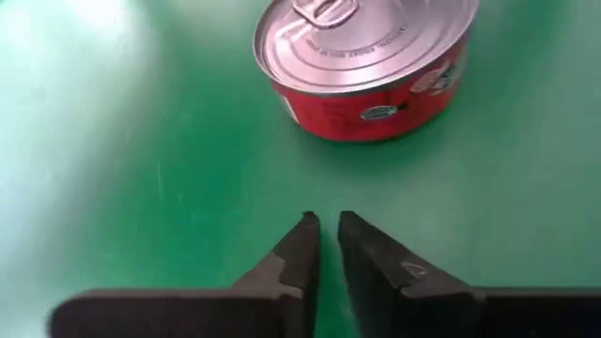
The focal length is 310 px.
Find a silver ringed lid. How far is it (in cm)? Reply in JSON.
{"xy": [367, 56], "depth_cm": 10.4}
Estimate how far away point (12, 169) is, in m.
0.187
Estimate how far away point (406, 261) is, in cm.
6.9
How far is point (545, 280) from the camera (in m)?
0.086
